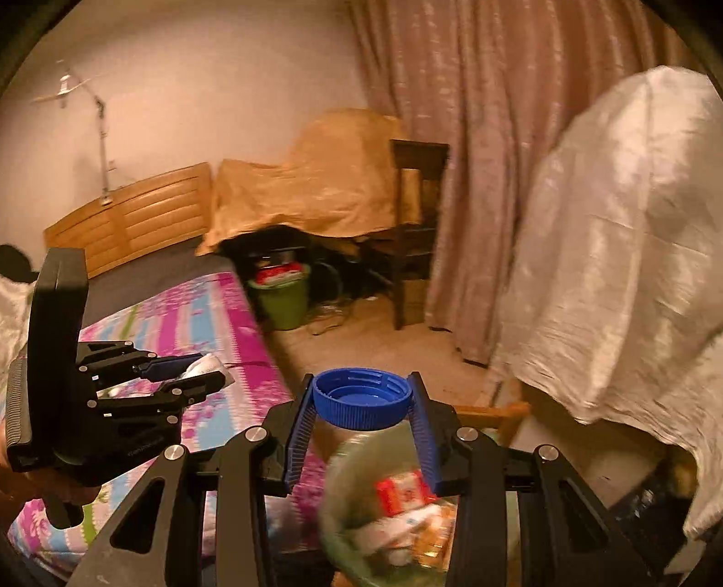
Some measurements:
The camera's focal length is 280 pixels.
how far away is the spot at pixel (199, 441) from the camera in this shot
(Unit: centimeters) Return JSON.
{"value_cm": 35.3}
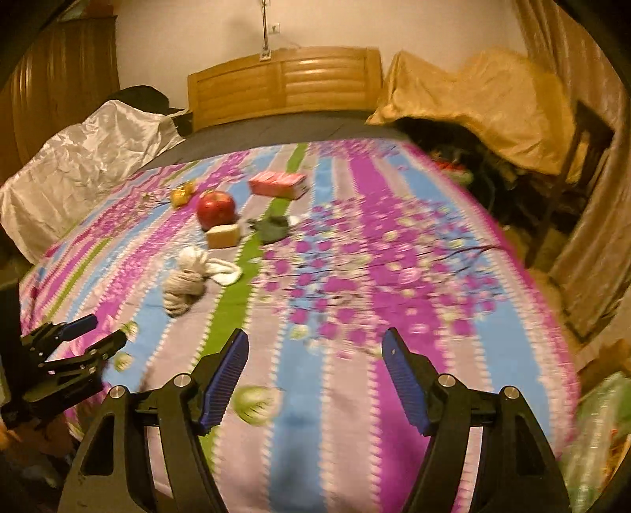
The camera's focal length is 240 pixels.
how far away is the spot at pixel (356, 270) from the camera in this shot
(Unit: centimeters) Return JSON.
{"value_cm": 30.8}
